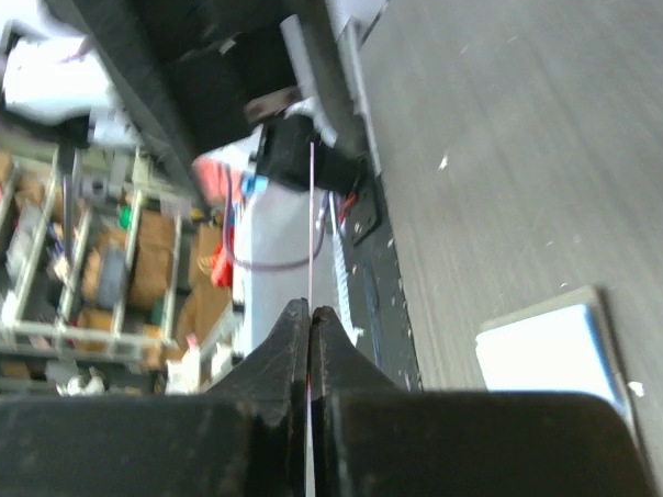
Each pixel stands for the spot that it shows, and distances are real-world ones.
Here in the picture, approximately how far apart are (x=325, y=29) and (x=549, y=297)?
0.252 m

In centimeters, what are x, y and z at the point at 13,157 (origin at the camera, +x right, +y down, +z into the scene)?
(-267.6, -76.7, 391.8)

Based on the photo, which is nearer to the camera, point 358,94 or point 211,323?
point 358,94

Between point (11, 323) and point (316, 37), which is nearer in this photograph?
point (316, 37)

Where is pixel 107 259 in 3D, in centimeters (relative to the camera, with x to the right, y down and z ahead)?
(-182.0, 9.0, 379.3)

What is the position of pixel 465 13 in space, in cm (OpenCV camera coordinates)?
(14.5, -25.3, 51.6)

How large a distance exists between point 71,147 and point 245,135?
0.371 meters

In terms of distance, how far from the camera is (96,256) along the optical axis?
3806mm

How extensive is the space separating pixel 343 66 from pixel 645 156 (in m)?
0.222

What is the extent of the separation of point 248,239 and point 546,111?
77.2cm

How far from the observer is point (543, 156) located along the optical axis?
38.2 centimetres

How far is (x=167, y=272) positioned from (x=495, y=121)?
4.013 meters

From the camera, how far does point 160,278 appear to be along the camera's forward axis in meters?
4.062

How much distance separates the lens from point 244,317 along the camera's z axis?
975 millimetres

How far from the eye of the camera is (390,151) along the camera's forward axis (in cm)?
59.9

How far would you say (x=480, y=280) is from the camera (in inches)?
16.38

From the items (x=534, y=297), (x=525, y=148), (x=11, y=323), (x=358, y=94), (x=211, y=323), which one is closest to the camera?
(x=534, y=297)

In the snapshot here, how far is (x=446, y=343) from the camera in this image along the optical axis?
0.437 m

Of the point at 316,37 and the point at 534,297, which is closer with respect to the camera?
the point at 316,37

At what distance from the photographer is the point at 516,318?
1.205 ft

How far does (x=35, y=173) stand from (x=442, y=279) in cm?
452.1

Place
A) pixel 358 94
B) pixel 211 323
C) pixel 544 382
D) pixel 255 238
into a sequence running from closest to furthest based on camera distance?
pixel 544 382, pixel 358 94, pixel 255 238, pixel 211 323

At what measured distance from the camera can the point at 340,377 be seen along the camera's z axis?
87mm
